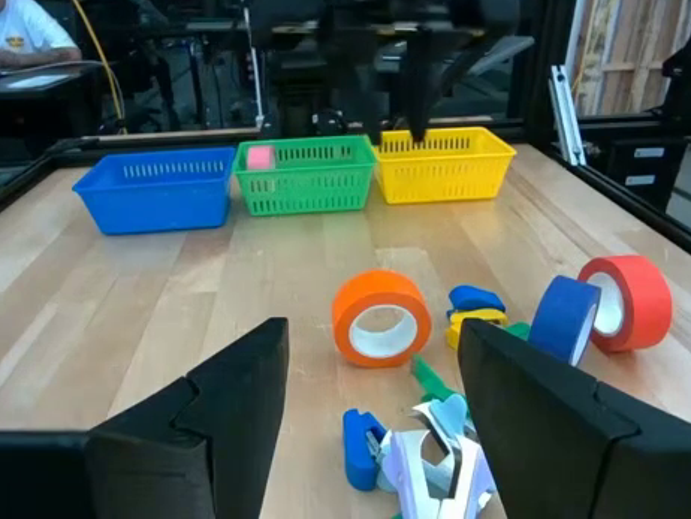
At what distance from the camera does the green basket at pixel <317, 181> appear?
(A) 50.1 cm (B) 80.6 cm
(A)
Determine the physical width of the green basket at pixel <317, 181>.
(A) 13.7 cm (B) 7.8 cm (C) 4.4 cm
(A)
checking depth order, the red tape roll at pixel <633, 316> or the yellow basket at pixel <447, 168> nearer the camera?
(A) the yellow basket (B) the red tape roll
(B)
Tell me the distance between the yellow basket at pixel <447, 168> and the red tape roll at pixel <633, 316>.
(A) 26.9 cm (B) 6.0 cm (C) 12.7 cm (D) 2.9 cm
(A)
